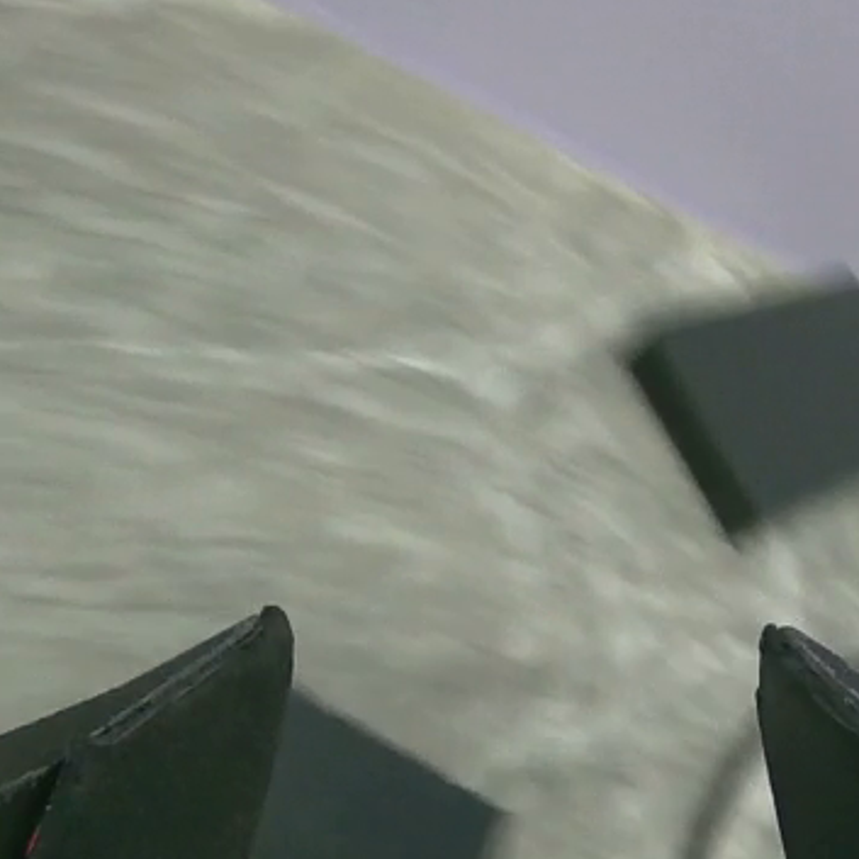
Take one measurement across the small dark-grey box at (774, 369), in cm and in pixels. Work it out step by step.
True size ≈ 9.7 cm
Edges: (736, 303), (842, 489)
Size in the image = √((842 - 736)² + (489 - 303)²) = 214 px
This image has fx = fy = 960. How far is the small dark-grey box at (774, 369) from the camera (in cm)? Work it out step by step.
Distance = focal length · true size / size in the image = 960 · 9.7 / 214 = 43.5 cm
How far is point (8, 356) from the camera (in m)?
0.289
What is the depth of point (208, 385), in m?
0.317
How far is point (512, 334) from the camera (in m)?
0.392
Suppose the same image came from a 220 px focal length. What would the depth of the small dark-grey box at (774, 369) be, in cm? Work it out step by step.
Distance = focal length · true size / size in the image = 220 · 9.7 / 214 = 10.0 cm
